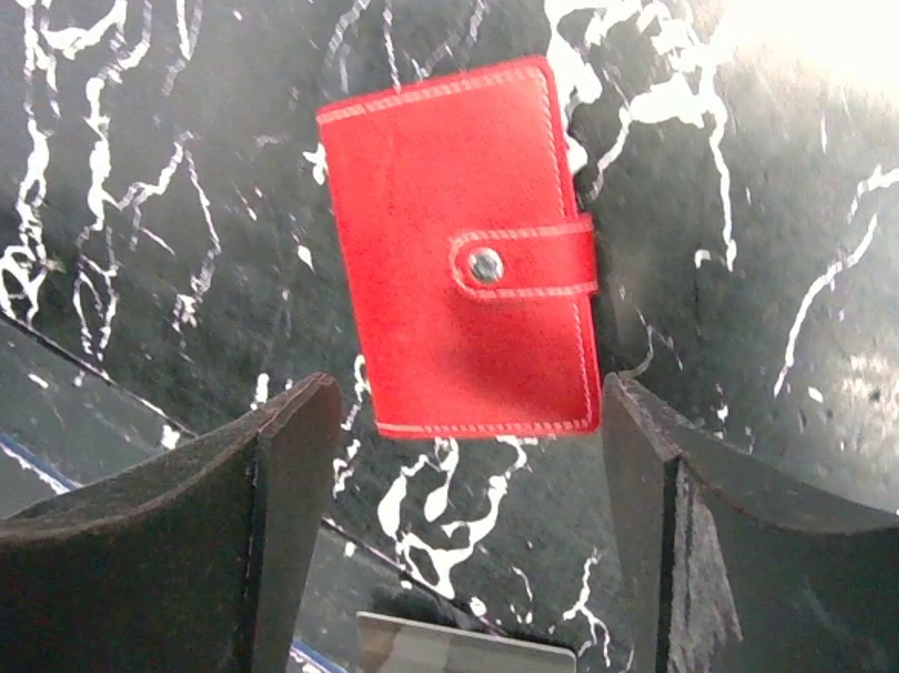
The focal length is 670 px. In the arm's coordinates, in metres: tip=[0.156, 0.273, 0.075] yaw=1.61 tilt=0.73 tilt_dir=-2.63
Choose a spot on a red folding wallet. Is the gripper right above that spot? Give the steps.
Red folding wallet: pixel (464, 231)
Going straight down, the gripper lands at: (533, 336)
Error right in the picture ≈ -0.021 m
Error up in the picture ≈ 0.030 m
Picture right, in the arm's axes = (cos(yaw), sin(yaw)) = (cos(1.61), sin(1.61)) = (-0.039, 0.999)
Picture up, in the arm's axes = (-sin(yaw), cos(yaw)) = (-0.999, -0.039)
Move = error right × picture right + error up × picture up = -0.021 × (-0.039, 0.999) + 0.030 × (-0.999, -0.039) = (-0.029, -0.022) m
New position = tip + move = (0.156, 0.273) + (-0.029, -0.022) = (0.127, 0.251) m
Distance to move = √((-0.029)² + (-0.022)²) = 0.036 m
Lined up (within 0.02 m)? 0.036 ≥ 0.02, so no
